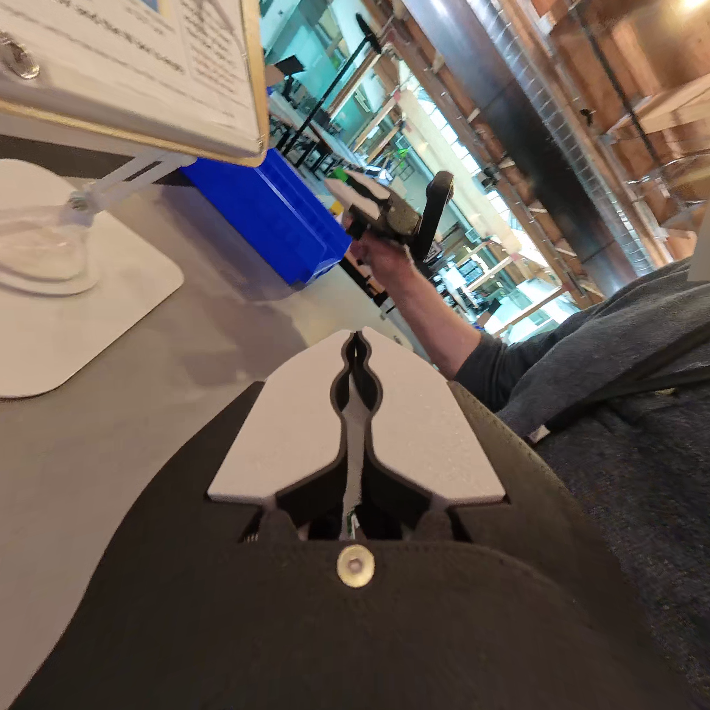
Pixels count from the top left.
1. Distance of the spot at pixel 514,522 from the lens? Round it. Don't use digits.
Six centimetres
2. Distance of the spot at pixel 610,391 from the lens? Round it. Don't use digits.
Twenty-four centimetres
3. Distance of the spot at pixel 589,182 from the lens? Round it. Don't use digits.
Three hundred eighteen centimetres
4. Distance of the spot at pixel 327,421 from the lens? Round it. Don't use digits.
Eight centimetres
